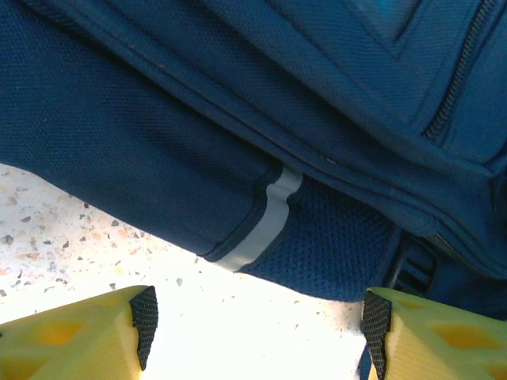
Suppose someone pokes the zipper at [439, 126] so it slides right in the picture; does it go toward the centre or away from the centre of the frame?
Away from the centre

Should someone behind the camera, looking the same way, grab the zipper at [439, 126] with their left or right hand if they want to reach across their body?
Left

